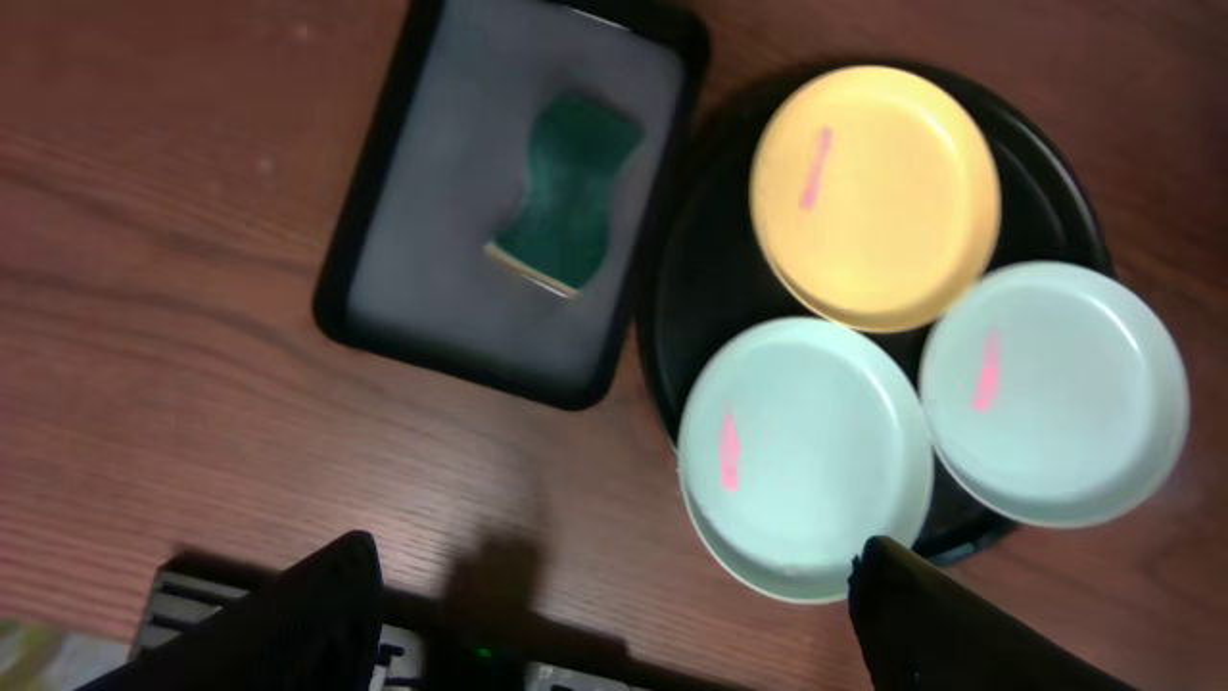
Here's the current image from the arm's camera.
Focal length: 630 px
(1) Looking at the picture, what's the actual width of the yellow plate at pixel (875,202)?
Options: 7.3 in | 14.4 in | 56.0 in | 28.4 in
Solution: 7.3 in
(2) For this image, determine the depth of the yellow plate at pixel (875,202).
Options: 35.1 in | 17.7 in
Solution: 17.7 in
